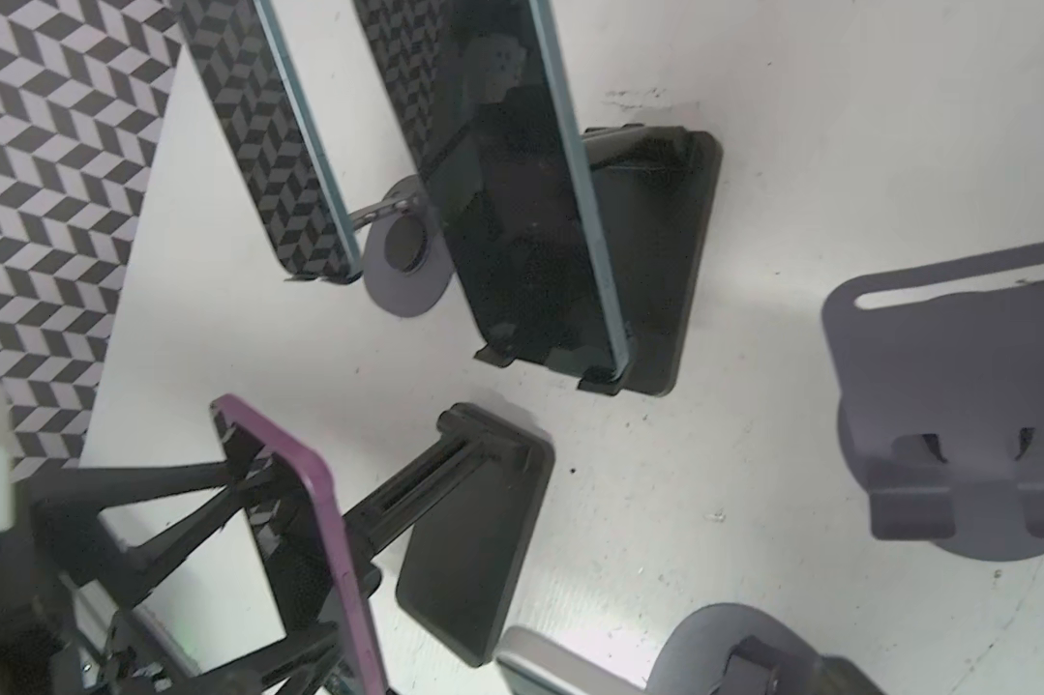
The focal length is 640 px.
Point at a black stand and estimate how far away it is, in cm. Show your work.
Location: (483, 472)
Edges: (377, 489), (522, 560)
Apparent size = √((522 − 377)² + (560 − 489)²) = 161 px
True size ≈ 8.1 cm
Distance = focal length × true size ÷ apparent size = 640 × 8.1 ÷ 161 = 32.2 cm
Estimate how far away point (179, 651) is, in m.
0.481
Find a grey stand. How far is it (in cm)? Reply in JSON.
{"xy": [734, 661], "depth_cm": 25.6}
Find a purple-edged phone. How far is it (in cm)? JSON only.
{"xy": [296, 524], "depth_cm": 24.0}
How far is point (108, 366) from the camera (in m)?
0.617
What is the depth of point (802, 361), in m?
0.262
